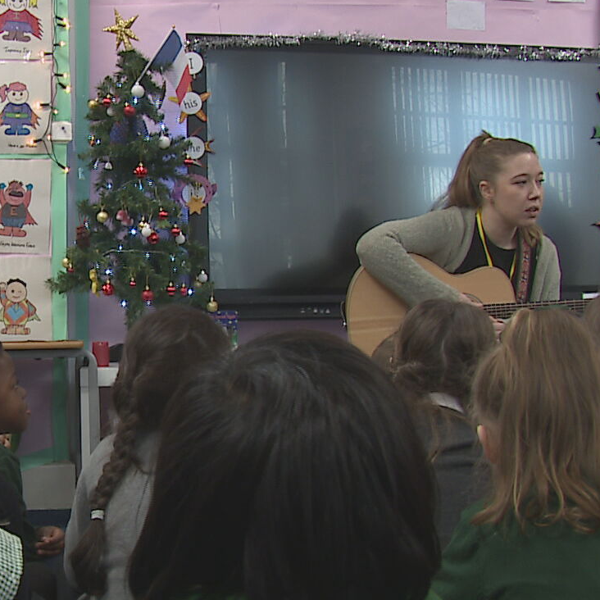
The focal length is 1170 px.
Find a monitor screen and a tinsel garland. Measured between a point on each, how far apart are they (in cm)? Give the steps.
Monitor screen: pixel (384, 154), depth ~ 390.9 cm
Tinsel garland: pixel (403, 46), depth ~ 392.2 cm
Difference in the image plane ~ 37.3 cm
Depth difference = 392.2 - 390.9 = 1.3 cm
Straight-line distance = sqrt(difference in the image plane**2 + depth difference**2) = sqrt(37.3**2 + 1.3**2) = 37.3 cm
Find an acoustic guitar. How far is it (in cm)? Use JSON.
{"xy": [392, 310], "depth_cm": 331.7}
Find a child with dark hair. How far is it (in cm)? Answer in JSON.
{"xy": [291, 569], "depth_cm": 122.0}
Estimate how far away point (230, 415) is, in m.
1.245
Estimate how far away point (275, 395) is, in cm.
124.3
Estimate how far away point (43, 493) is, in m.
3.720
